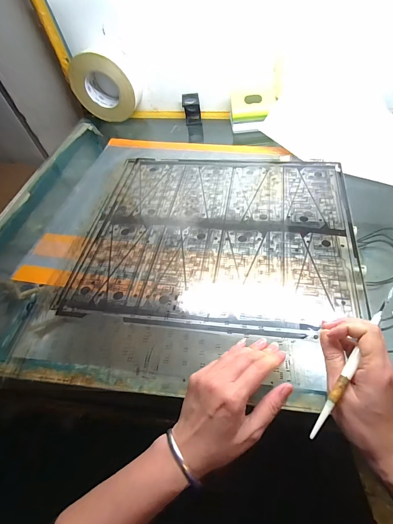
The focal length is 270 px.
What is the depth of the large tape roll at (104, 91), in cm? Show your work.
Edge pixels: (71, 89), (140, 89)
Real span ≈ 16.0 cm
Span in pixels = 140 - 71 = 69 px
Distance = focal length * real span / span in pixels = 270 * 16.0 / 69 = 62.6 cm
